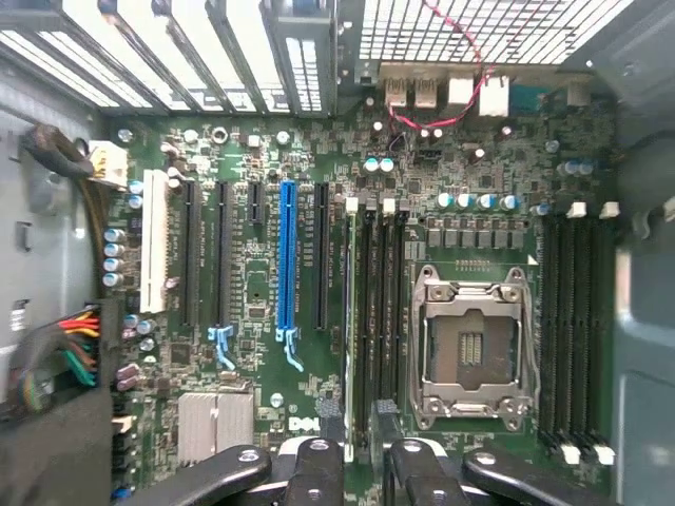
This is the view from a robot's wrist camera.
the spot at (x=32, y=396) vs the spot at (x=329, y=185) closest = The spot at (x=32, y=396).
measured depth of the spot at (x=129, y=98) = 0.239 m.
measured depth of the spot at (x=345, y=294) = 0.261 m.
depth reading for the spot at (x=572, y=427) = 0.259 m.
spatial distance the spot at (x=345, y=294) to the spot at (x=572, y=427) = 0.166 m.
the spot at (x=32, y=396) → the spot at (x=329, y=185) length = 0.191 m.
